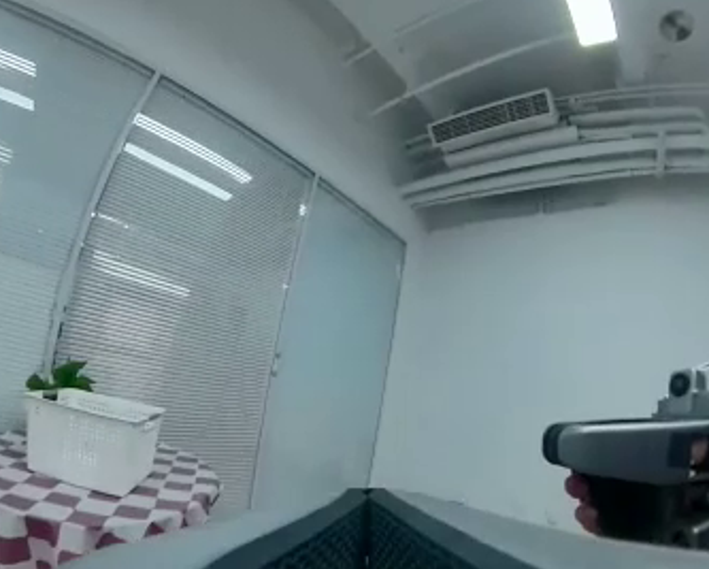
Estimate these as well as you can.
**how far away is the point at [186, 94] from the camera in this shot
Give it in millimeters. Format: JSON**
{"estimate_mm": 1516}

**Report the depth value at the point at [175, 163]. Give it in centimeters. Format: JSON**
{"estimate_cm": 147.6}

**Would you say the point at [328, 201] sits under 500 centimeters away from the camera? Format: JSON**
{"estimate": true}

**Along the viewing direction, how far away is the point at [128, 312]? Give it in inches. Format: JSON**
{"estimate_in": 49.6}

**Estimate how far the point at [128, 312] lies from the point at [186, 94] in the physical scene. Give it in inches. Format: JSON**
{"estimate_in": 44.9}

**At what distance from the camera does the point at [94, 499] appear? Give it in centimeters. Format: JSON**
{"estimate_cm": 56.2}

